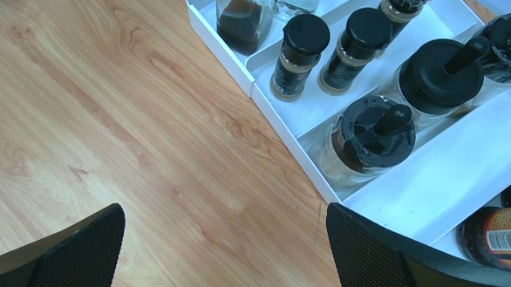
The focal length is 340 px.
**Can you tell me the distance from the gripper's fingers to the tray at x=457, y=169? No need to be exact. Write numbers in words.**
thirty-five centimetres

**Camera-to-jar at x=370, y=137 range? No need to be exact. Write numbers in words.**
twenty-seven centimetres

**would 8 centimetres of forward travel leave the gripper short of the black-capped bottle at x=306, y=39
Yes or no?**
yes

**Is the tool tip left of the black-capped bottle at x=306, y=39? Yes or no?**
yes

